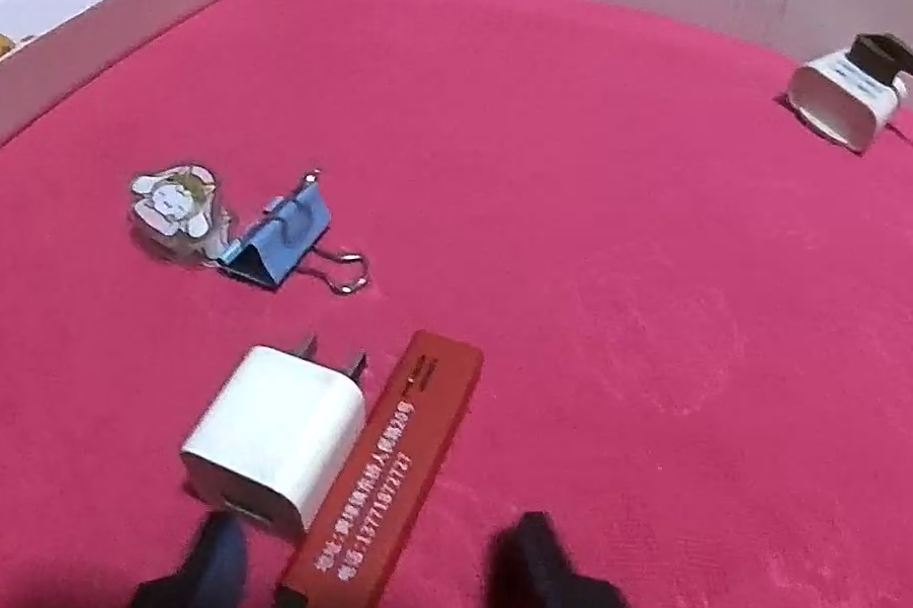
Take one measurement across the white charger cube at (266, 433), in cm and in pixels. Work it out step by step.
Actual span ≈ 2.6 cm
Opposite edges: (213, 404), (336, 471)
Apparent span = √((336 − 213)² + (471 − 404)²) = 140 px
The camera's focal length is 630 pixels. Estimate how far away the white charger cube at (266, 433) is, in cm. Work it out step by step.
Depth = focal length × actual span ÷ apparent span = 630 × 2.6 ÷ 140 = 11.7 cm
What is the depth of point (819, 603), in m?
0.108
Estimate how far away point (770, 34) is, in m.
0.311
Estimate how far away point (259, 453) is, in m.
0.107
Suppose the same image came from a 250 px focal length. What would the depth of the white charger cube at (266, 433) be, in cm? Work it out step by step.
Depth = focal length × actual span ÷ apparent span = 250 × 2.6 ÷ 140 = 4.6 cm
